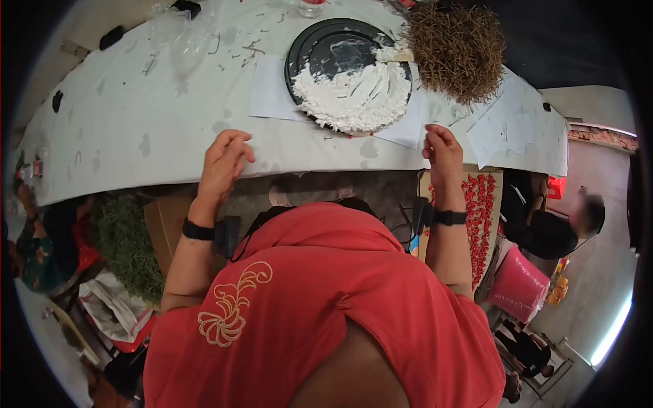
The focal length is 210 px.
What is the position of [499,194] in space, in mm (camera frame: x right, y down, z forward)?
(939, -44, 827)

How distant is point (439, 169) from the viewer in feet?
1.075

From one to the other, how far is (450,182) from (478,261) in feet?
3.156

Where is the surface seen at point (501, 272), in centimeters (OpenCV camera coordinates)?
(203.3, 80.8, 164.8)

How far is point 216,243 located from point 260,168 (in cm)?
19.0

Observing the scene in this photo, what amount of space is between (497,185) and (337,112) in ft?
3.267

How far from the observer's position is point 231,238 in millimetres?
309

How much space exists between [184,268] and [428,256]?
16.57 inches

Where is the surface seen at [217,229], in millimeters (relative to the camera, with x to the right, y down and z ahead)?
(-169, 42, 299)

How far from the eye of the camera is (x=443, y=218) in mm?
323

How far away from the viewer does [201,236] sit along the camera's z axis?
0.283 m

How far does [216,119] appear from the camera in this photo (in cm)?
37.7

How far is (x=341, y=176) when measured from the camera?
118.3 cm

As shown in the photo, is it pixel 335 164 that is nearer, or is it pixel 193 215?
pixel 193 215

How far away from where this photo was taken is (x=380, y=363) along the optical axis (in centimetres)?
12.7

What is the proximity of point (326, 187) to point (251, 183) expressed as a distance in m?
0.432

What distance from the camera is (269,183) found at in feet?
3.934

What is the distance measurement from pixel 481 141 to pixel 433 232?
0.455 meters

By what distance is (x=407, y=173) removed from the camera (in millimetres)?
1258
